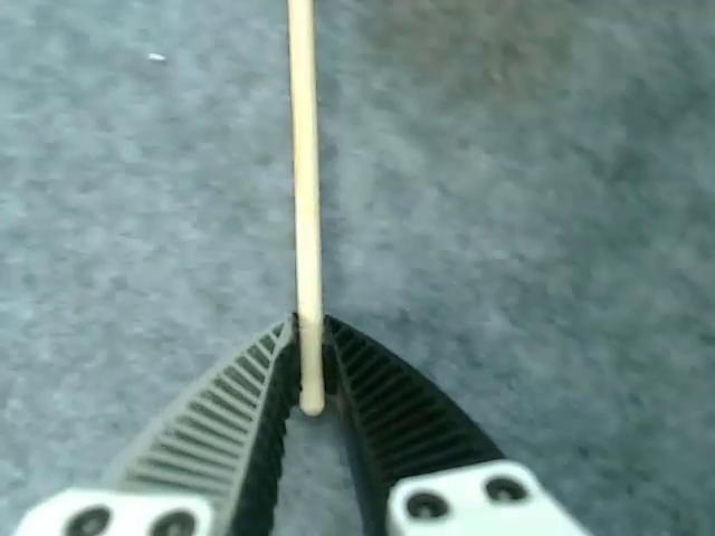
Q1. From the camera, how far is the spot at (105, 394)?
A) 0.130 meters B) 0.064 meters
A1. A) 0.130 meters

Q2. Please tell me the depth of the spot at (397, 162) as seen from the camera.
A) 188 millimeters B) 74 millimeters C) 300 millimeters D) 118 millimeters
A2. D) 118 millimeters

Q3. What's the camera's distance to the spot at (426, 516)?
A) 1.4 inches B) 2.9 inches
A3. B) 2.9 inches

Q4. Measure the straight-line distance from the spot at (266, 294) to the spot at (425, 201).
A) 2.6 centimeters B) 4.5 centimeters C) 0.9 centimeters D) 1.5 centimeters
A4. B) 4.5 centimeters

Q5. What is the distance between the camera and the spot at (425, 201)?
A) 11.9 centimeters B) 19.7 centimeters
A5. A) 11.9 centimeters

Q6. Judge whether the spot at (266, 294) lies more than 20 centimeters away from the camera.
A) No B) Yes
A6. A) No

